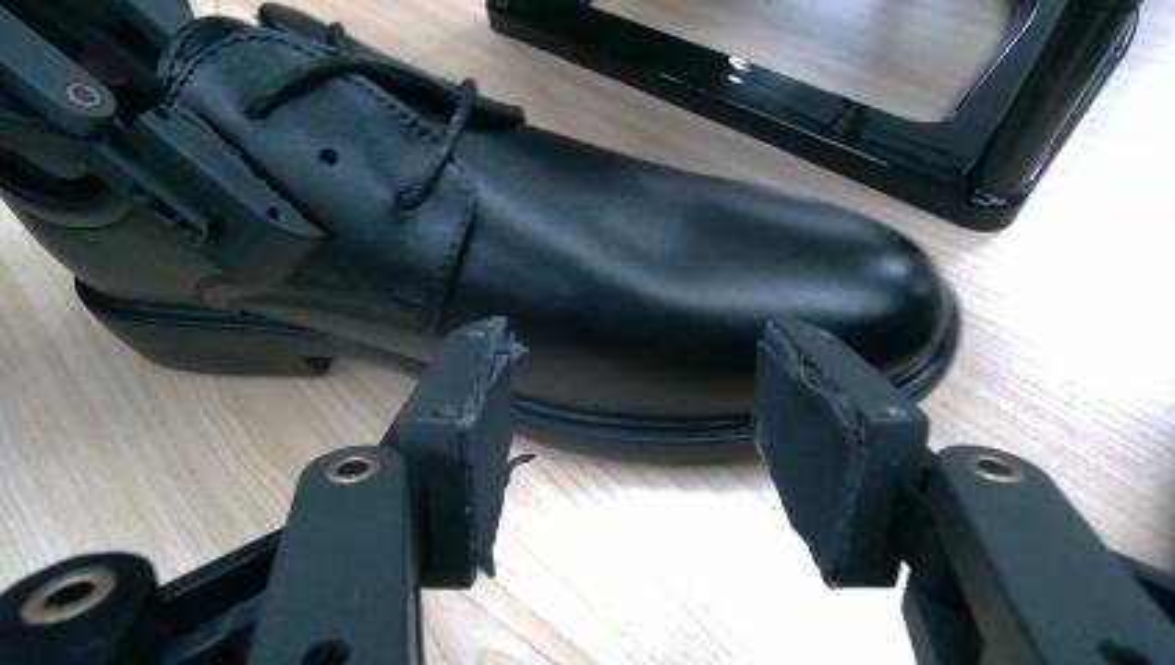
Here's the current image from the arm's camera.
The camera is 18 cm above the table.
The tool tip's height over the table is 8 cm.
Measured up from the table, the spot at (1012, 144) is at 3 cm.
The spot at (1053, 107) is 5 cm above the table.
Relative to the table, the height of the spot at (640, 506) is 0 cm.
